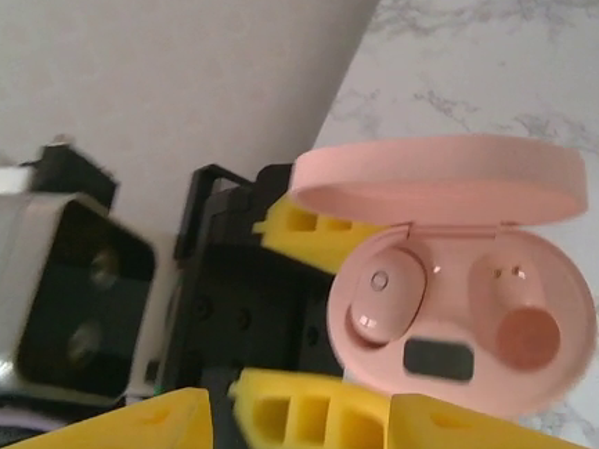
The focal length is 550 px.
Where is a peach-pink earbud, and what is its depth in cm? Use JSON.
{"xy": [390, 285], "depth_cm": 12.5}
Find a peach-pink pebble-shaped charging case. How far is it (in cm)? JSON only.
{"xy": [455, 307], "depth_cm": 11.7}
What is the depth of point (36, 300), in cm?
10.9
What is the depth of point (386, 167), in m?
0.10
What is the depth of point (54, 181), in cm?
13.2
